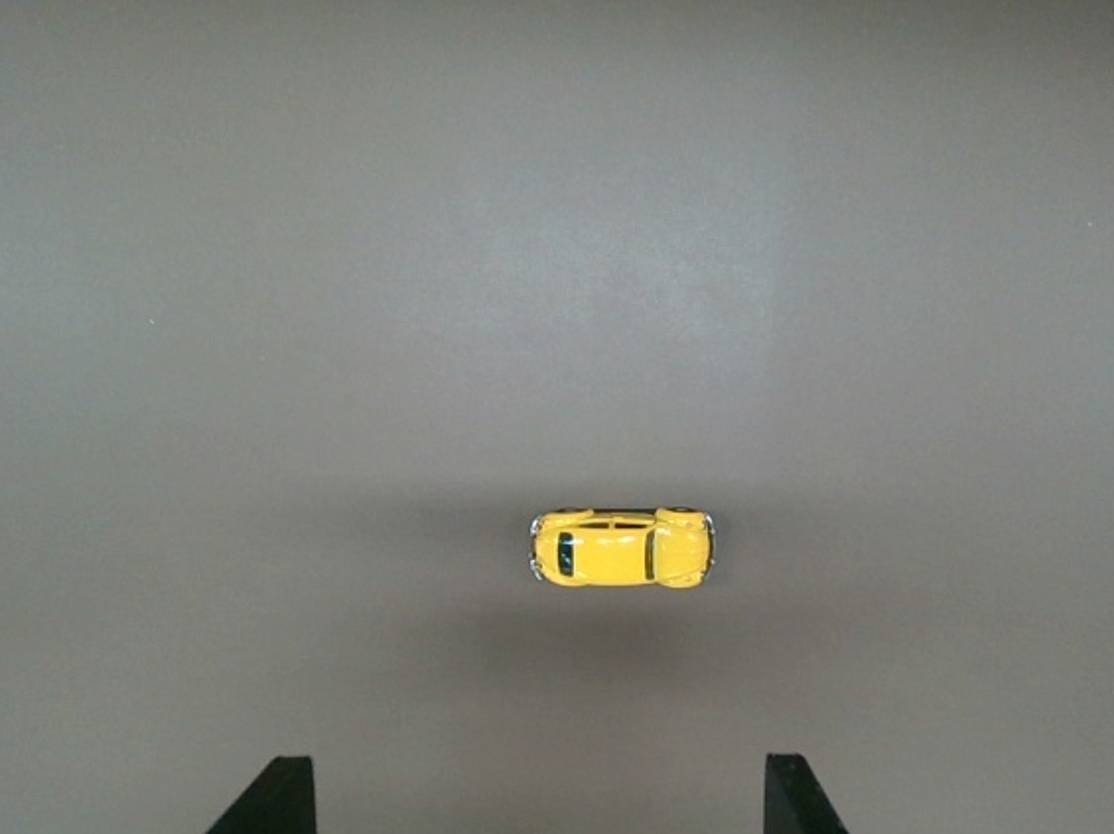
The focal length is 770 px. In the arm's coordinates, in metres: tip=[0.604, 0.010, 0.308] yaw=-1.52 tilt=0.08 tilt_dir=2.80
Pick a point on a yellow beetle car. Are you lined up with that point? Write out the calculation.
Yellow beetle car: pixel (580, 547)
Going straight down, the gripper lands at: (586, 512)
Gap right in the picture ~ -0.003 m
Gap up in the picture ~ -0.017 m
Picture right, in the arm's axes = (cos(yaw), sin(yaw)) = (cos(-1.52), sin(-1.52)) = (0.051, -0.999)
Picture up, in the arm's axes = (-sin(yaw), cos(yaw)) = (0.999, 0.051)
Move = gap right * picture right + gap up * picture up = -0.003 * (0.051, -0.999) + (-0.017) * (0.999, 0.051) = (-0.017, 0.002) m
Target = tip + move = (0.604, 0.010) + (-0.017, 0.002) = (0.587, 0.012) m
Length of the move = sqrt((-0.017)**2 + 0.002**2) = 0.017 m
Lined up (within 0.02 m)? 0.017 < 0.02, so yes
